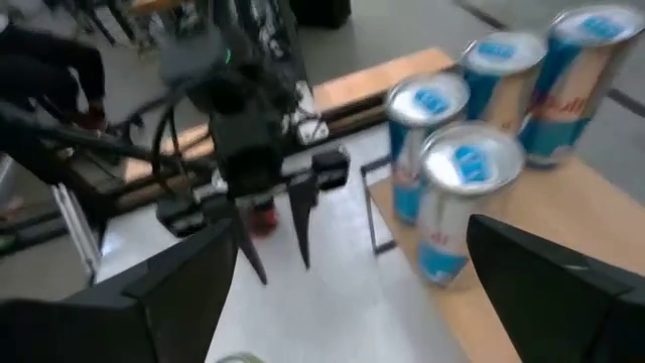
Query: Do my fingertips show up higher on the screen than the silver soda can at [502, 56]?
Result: No.
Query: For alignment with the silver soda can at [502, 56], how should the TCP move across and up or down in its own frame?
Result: Right: 119 mm, then up: 58 mm.
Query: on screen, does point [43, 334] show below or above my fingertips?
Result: Below.
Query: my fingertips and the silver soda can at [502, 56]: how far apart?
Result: 204 mm.
